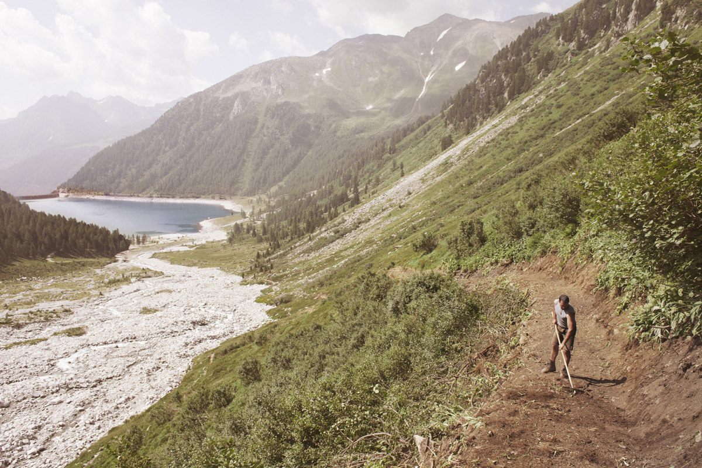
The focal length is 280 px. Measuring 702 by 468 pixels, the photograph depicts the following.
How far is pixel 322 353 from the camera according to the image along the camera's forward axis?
83.0ft

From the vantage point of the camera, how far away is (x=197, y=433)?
23.2 metres

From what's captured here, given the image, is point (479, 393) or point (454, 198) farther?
point (454, 198)

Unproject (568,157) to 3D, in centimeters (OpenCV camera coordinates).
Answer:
(2141, -752, 2803)

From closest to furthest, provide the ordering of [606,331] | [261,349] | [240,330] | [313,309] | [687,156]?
1. [687,156]
2. [606,331]
3. [261,349]
4. [313,309]
5. [240,330]

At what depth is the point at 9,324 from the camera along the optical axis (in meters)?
57.8

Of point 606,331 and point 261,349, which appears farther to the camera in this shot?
point 261,349

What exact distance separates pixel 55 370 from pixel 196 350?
19.0m

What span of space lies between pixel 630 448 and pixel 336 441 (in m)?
9.00

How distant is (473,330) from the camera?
14797 millimetres

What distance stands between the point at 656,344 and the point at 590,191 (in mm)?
4683

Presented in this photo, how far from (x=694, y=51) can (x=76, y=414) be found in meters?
53.0

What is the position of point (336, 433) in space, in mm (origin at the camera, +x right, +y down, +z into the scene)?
(-613, 8210, 11695)

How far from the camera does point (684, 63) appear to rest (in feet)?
19.0

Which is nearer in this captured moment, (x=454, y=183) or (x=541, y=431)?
(x=541, y=431)

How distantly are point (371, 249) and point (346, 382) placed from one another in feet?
158

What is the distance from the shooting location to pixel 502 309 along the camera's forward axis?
15.1 metres

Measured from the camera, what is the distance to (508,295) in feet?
52.2

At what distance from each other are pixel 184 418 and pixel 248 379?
241 inches

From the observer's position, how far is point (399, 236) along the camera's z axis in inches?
2299

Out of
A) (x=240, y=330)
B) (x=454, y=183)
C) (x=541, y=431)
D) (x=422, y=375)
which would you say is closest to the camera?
(x=541, y=431)

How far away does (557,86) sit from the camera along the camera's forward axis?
76.7m

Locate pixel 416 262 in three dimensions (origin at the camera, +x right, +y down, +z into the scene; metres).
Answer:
(7.86, 3.42, 34.28)
